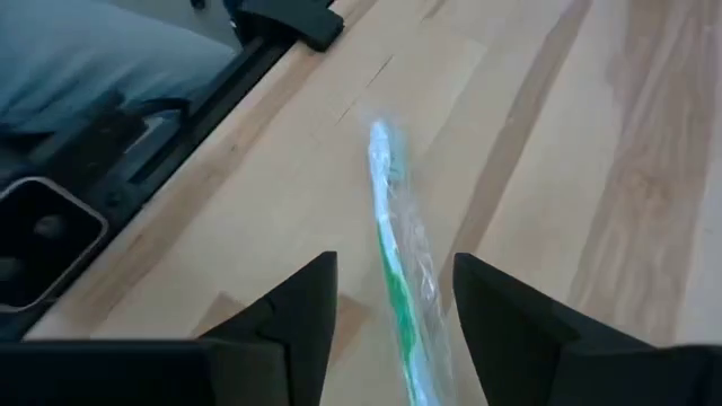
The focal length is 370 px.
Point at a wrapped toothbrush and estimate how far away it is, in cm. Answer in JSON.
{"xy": [394, 254], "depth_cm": 15.9}
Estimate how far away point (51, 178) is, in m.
0.128
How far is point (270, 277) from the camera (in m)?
0.153
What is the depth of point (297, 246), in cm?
15.9
